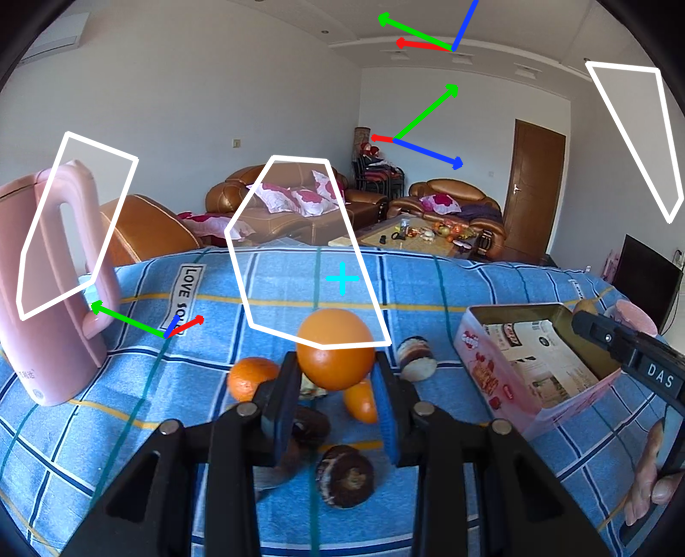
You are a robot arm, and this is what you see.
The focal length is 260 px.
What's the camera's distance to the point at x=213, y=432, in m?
Close to 0.063 metres.
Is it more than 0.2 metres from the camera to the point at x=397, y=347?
Yep.
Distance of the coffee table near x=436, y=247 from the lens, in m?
1.613 metres from the camera.
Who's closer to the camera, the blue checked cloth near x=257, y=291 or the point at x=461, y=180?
The blue checked cloth near x=257, y=291.
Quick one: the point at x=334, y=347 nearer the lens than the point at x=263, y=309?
Yep.
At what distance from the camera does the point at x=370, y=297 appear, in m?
I'd estimate 0.300 metres.
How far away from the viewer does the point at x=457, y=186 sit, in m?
Depth: 3.269 metres.
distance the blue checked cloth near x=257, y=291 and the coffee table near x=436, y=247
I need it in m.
Straight line: 1.554 metres.
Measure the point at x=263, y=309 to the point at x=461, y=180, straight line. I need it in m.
About 4.212 metres apart.
